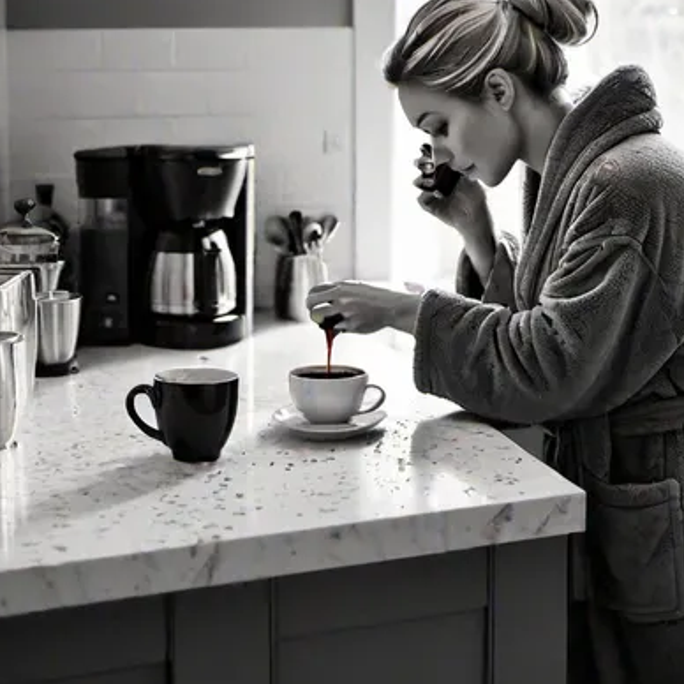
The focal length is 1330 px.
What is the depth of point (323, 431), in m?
1.777
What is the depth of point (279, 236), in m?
2.949
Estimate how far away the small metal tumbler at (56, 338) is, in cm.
218.2
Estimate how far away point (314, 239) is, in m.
2.865
